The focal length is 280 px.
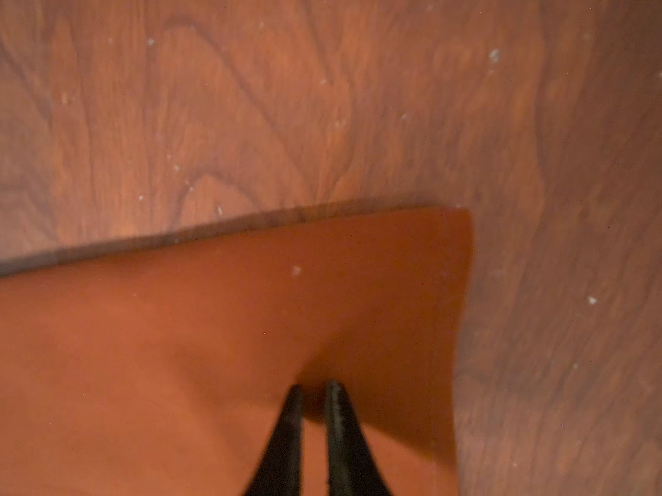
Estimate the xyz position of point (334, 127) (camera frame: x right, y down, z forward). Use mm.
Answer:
(1, -32, 79)

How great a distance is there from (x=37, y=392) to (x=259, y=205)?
0.358 feet

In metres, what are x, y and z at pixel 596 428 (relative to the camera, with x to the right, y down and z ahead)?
(0.088, 0.056, 0.096)

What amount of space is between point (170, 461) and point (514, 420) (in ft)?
0.410

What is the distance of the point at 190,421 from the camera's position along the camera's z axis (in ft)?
0.326

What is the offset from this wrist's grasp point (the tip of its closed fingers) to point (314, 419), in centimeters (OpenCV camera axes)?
(-0.3, 0.5, -0.1)

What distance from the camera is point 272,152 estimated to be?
0.267ft

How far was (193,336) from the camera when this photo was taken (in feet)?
0.301

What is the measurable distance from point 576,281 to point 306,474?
0.107 meters

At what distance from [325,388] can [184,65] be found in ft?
0.332

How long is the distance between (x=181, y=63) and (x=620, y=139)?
0.123 m

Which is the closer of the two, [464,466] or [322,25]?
[322,25]

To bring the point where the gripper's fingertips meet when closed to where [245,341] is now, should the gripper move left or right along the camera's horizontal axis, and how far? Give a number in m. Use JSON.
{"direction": "left", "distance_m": 0.026}

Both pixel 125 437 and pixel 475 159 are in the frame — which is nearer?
pixel 475 159

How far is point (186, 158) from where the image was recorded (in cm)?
8.3

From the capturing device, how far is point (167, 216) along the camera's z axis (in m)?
0.087

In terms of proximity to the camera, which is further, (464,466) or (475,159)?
(464,466)

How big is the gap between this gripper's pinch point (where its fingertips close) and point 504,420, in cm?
6.1

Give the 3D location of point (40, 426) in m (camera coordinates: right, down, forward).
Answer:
(-0.113, 0.065, 0.104)

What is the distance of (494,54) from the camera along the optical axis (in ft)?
0.243

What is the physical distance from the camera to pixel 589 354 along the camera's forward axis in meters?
0.091

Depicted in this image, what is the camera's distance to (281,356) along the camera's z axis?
0.091 metres

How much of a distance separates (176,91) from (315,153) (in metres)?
0.044

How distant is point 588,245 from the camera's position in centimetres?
8.4

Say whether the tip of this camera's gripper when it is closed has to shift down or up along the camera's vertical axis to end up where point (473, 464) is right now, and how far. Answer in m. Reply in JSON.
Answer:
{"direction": "down", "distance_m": 0.022}
